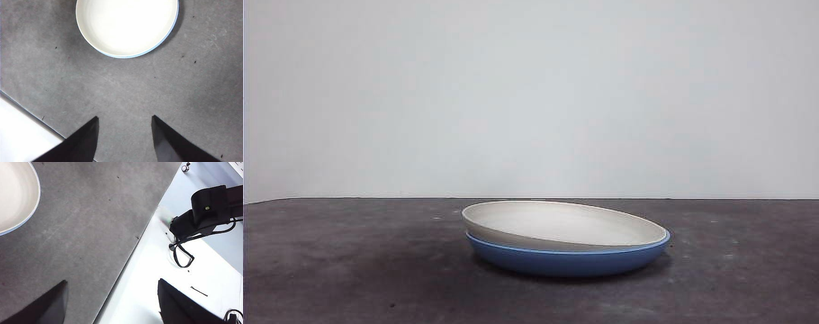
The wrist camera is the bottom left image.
The blue plate at pixel column 26, row 218: how far in front of the fingers, along the direction the hand points in inches? -> 7.4 inches more.
Which way should I jog the tool to line it up with the blue plate at pixel column 26, row 218, left or right? -> Left, no doubt.
